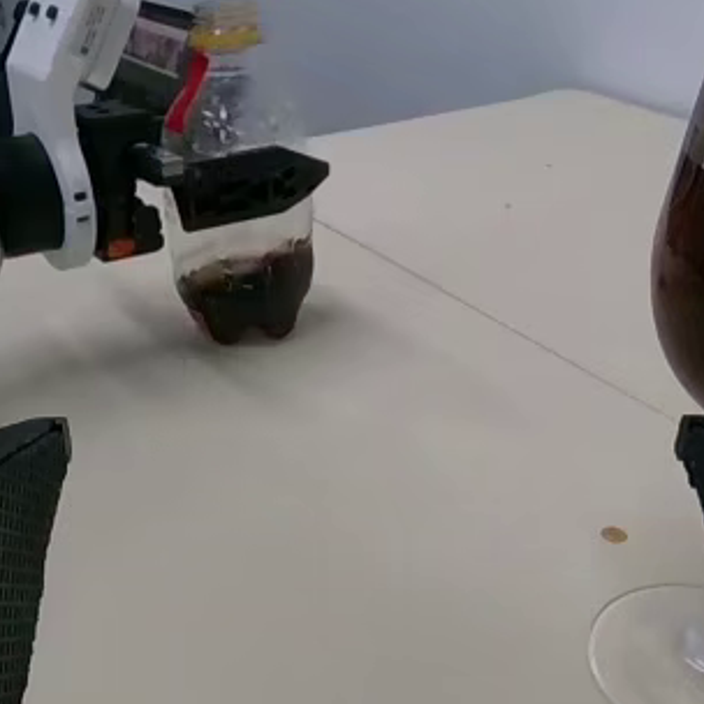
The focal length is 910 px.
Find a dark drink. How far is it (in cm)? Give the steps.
Location: (235, 295)
Edge pixels: (193, 312), (308, 285)
Apparent span = sqrt((308 - 193)^2 + (312 - 285)^2) = 118 px
Physical span: about 5.3 cm
Depth = focal length * physical span / apparent span = 910 * 5.3 / 118 = 40.9 cm
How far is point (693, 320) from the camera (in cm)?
18.9
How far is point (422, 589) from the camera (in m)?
0.277
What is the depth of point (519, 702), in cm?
23.9
